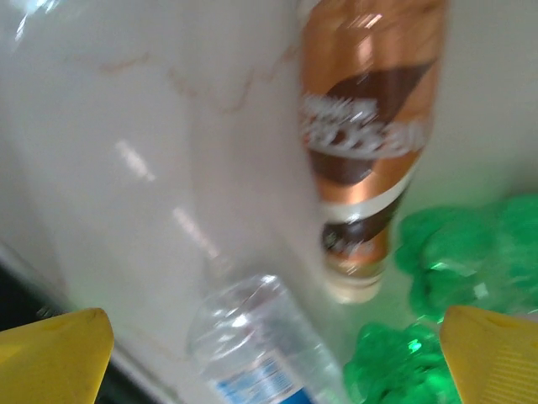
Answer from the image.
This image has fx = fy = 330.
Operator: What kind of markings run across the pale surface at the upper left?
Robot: It has thin, brownish, vein-like lines, similar to marble.
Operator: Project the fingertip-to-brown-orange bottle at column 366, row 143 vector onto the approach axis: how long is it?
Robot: approx. 53 millimetres
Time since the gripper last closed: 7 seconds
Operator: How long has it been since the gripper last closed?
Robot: It has been 7 seconds since the gripper last closed.
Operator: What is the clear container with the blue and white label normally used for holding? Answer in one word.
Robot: Drinks
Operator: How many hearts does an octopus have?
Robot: An octopus has three hearts.
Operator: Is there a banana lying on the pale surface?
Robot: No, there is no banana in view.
